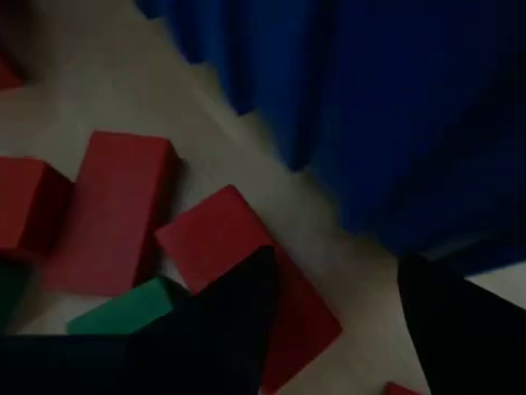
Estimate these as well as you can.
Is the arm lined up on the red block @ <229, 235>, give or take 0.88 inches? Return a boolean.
False
